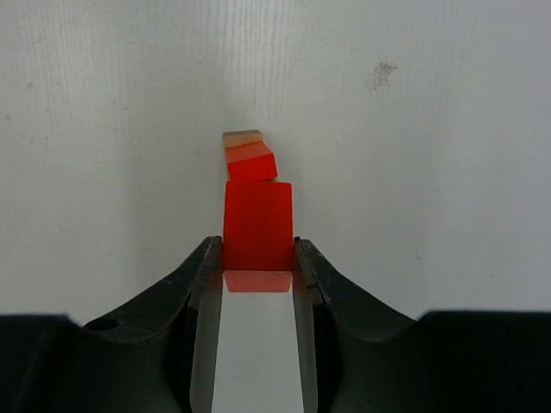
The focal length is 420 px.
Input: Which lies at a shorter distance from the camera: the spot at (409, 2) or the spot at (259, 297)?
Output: the spot at (409, 2)
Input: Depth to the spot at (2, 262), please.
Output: 28.1cm
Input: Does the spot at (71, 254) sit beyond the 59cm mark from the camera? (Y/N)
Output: N
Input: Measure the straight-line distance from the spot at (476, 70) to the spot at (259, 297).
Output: 22.3cm
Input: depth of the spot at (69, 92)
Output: 25.5cm
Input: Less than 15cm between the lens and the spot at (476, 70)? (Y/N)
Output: N
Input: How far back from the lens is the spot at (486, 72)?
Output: 28.9cm
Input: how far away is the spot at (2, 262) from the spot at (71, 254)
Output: 4.7cm
